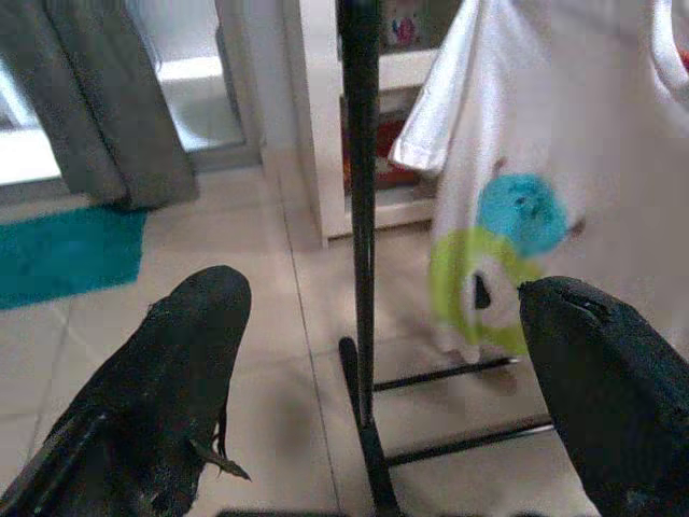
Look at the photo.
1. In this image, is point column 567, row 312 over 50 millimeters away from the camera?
yes
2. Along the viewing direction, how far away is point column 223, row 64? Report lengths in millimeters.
Roughly 1188 millimeters.
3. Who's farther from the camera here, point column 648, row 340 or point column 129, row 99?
Point column 129, row 99 is the more distant one.
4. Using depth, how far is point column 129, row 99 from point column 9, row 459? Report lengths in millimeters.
Approximately 760 millimeters.
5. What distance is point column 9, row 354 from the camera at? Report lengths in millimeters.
I'd estimate 940 millimeters.
